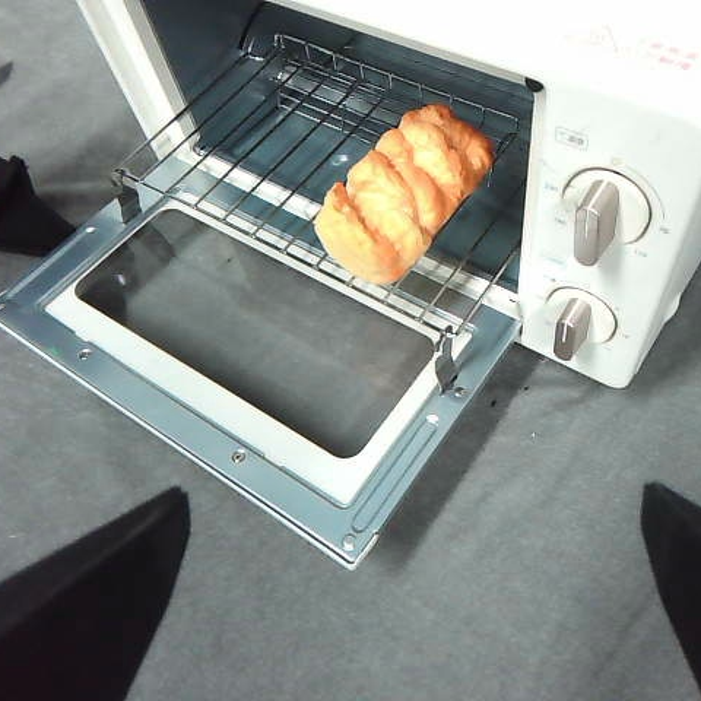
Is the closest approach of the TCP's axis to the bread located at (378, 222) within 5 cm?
yep
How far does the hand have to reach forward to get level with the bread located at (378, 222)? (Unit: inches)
8.7
